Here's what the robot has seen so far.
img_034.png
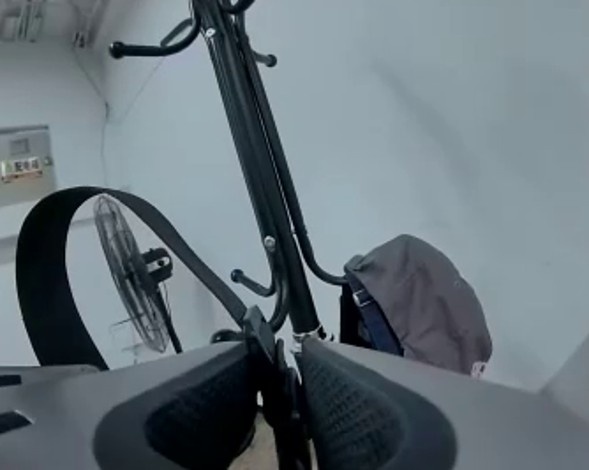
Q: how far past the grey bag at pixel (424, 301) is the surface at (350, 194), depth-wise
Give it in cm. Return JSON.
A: {"estimate_cm": 56.9}
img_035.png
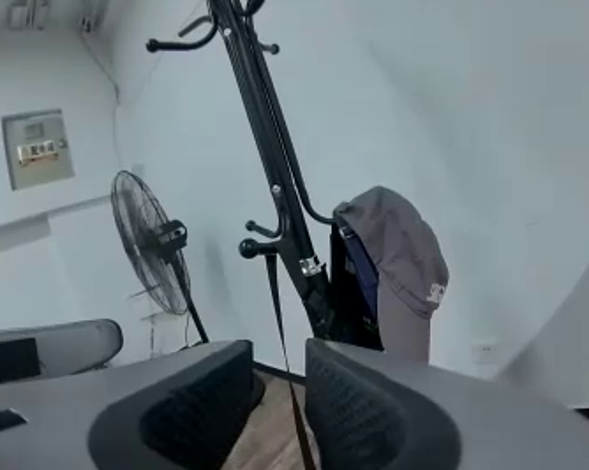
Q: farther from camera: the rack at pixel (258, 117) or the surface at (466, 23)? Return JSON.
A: {"estimate": "surface at (466, 23)"}
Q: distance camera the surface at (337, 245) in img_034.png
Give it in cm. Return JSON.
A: {"estimate_cm": 90.6}
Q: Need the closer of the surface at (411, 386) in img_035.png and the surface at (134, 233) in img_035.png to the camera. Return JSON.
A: {"estimate": "surface at (411, 386) in img_035.png"}
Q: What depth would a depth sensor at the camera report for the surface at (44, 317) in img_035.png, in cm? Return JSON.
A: {"estimate_cm": 145.9}
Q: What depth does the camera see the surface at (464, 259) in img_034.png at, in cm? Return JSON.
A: {"estimate_cm": 69.1}
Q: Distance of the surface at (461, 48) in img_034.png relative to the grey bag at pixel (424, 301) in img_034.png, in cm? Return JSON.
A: {"estimate_cm": 69.2}
